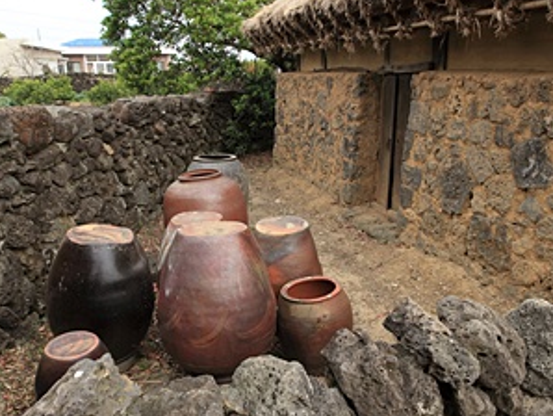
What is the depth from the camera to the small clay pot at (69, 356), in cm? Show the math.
Edge pixels: (34, 392), (105, 345)
True size across the line of sight ~ 33.5 cm
Size in pixels = sqrt((105 - 34)**2 + (392 - 345)**2) = 85 px
Focal length ~ 480 px
Depth = focal length * true size / size in pixels = 480 * 33.5 / 85 = 189.2 cm
